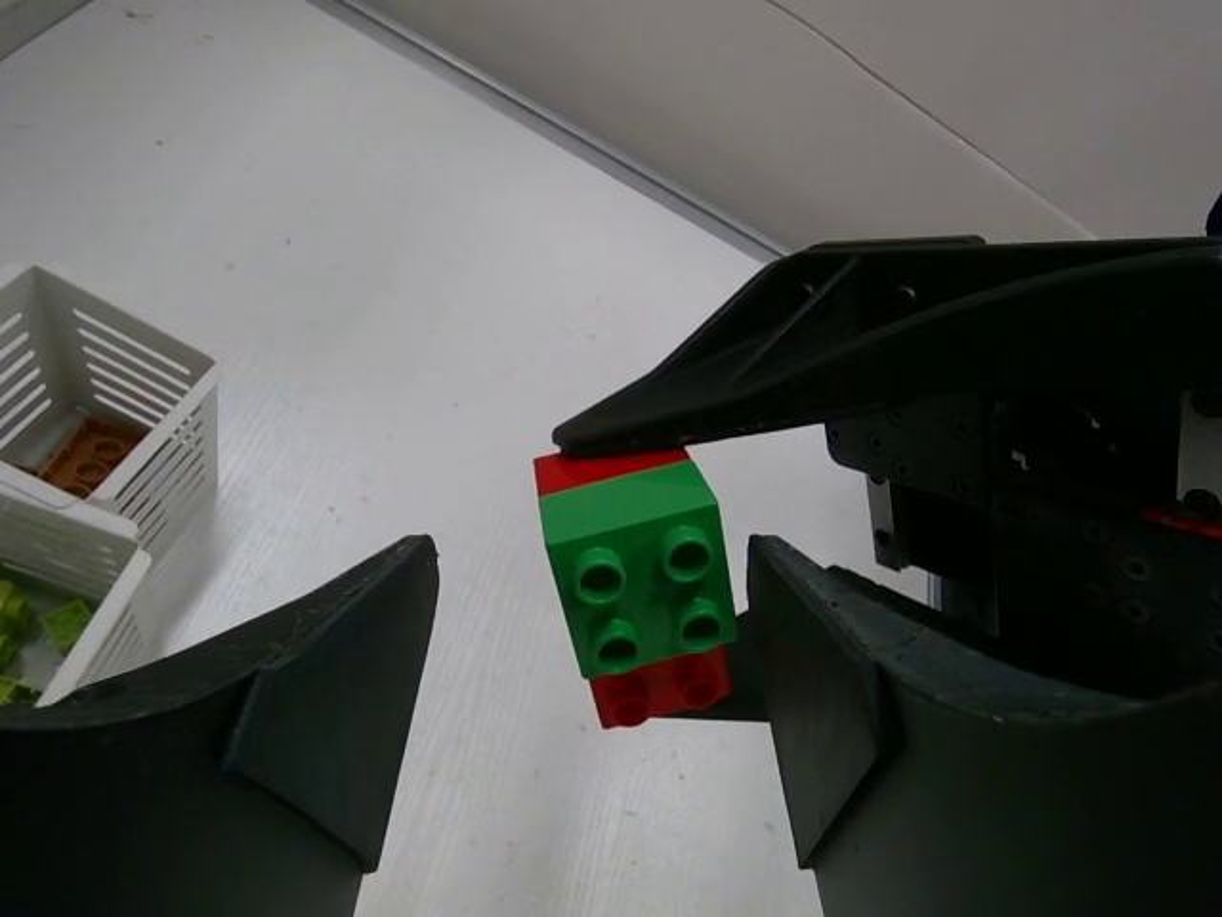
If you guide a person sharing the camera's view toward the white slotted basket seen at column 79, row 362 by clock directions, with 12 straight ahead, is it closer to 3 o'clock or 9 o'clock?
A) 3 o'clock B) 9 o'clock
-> B) 9 o'clock
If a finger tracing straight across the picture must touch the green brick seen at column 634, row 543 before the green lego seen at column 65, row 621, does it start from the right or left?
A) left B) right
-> B) right
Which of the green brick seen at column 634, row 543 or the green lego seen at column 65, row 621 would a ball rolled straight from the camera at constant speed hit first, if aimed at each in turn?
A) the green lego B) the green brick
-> B) the green brick
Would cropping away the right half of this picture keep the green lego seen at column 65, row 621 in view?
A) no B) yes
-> B) yes
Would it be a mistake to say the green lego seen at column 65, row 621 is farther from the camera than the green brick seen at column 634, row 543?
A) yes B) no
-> B) no
